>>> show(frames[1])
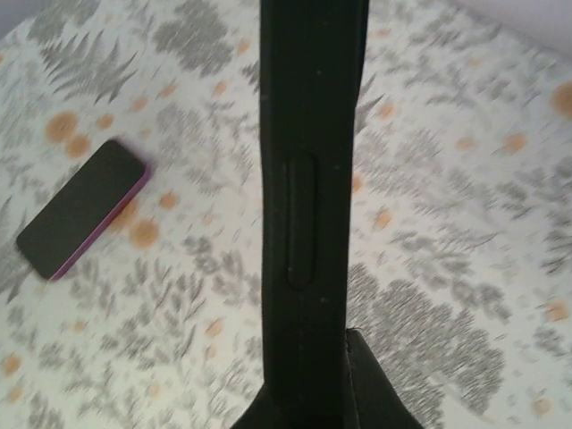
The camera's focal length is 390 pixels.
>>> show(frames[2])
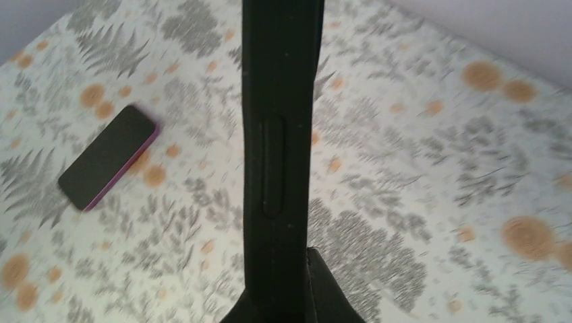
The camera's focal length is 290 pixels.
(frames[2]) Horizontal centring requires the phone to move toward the right.
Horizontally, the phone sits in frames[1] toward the left.
